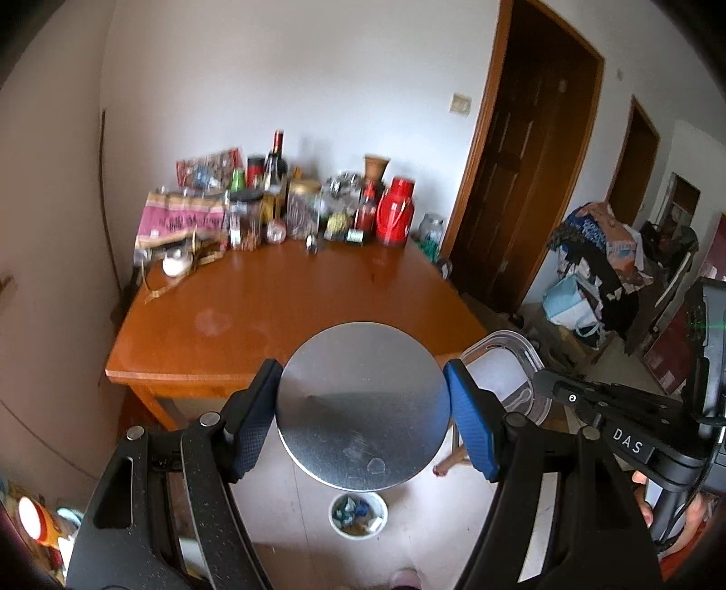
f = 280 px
Tell me how far into the scene the table at (272, 318) sits, measured from the camera.
50.0 cm
Please tell me the depth of the surface at (333, 279) as seen from the camera.
62.6 cm
what depth is the surface at (576, 388) at
13.7 cm
What's the depth of the surface at (251, 223) in this frame?
63.7 cm
Which is nearer to us in this shot, the surface at (431, 379) or the surface at (125, 221)?
the surface at (431, 379)
